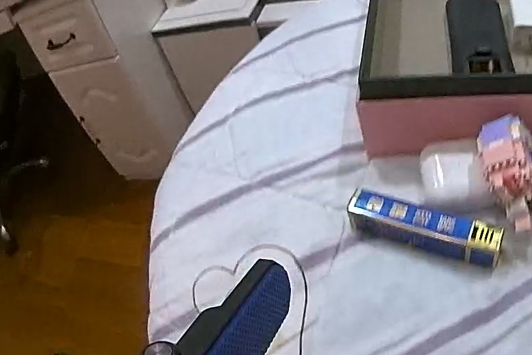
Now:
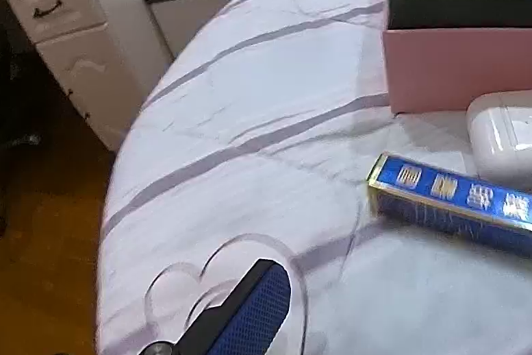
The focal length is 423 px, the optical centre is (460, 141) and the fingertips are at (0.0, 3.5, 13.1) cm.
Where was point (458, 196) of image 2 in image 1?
[407, 218]
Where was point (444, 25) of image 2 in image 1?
[401, 96]
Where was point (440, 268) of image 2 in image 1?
[397, 267]
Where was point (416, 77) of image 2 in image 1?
[383, 132]
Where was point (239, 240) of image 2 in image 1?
[259, 248]
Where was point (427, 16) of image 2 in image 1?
[388, 91]
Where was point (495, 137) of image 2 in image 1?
[438, 175]
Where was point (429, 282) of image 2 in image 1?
[389, 275]
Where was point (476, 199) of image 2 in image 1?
[419, 219]
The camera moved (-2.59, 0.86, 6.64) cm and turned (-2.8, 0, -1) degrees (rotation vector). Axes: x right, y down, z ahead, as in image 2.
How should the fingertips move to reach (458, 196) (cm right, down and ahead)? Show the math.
Match in image 1: (407, 218)
Lens distortion: small
Corrected for the turn = (407, 218) rotated by (2.8, 0, 1) degrees = (406, 196)
Parallax in x = 406 - 458 = -52 px
Pixels from centre = 406 - 460 = -54 px
Depth = (focal length * move right - pixels from centre * move ahead) / parallax = (423 * (-2.59) - (-54) * 6.64) / (-52) = (-1095.57 - (-358.56)) / (-52) = -737.01 / (-52) = 14.2 cm
Right of the camera = (x - centre x) * depth / focal length = (458 - 460) * 14.2 / 423 = -0.1 cm
Down from the camera = (y - centre y) * depth / focal length = (196 - 141) * 14.2 / 423 = 1.8 cm
From the fingertips = (right, down, depth) - fingertips = (-0.1, 1.8, 14.2) - (0.0, 3.5, 13.1) = (-0.1, -1.7, 1.1) cm
Would closing now pinch that exact spot? no
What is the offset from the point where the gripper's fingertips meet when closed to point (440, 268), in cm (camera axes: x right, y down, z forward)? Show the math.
Match in image 1: (397, 267)
Lens distortion: too large to triangulate
Depth by eye ≈ 14.1 cm
Right of the camera ≈ -0.7 cm
Down from the camera ≈ 4.4 cm
From the fingertips = (right, down, depth) - fingertips = (-0.7, 4.4, 14.1) - (0.0, 3.5, 13.1) = (-0.7, 0.9, 1.0) cm
Would closing now pinch that exact spot? maybe
